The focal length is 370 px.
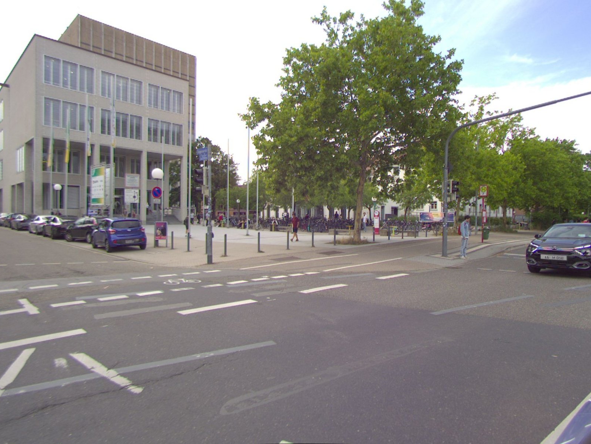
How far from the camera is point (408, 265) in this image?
507 inches

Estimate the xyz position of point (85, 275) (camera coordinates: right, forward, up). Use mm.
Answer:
(-5678, 10126, -1378)

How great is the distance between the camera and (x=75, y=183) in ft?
151

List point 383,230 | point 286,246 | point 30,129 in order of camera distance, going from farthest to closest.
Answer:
point 30,129, point 383,230, point 286,246

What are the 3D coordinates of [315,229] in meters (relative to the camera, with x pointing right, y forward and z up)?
(1.94, 35.38, -0.72)

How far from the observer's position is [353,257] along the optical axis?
1435 centimetres

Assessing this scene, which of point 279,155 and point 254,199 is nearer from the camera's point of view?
point 279,155

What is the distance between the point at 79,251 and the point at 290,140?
35.8ft

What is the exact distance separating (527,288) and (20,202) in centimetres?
5533

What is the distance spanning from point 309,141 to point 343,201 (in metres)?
24.4

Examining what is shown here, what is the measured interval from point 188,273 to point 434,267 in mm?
8078

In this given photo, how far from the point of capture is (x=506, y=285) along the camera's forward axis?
335 inches

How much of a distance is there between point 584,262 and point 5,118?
217 ft

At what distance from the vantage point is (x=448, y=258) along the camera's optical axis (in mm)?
14917

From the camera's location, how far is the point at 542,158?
33636mm

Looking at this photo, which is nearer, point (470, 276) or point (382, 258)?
point (470, 276)

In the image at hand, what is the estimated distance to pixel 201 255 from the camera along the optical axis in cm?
1470

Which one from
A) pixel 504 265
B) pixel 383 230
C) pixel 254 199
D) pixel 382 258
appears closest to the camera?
pixel 504 265

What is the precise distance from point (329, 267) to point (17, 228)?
109 ft

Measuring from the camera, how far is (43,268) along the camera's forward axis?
11.3 m

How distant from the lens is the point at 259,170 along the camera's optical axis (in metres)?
19.1

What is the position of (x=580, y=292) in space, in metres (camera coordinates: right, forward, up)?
(6.10, 7.67, -1.44)

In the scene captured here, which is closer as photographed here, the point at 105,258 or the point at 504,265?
the point at 504,265
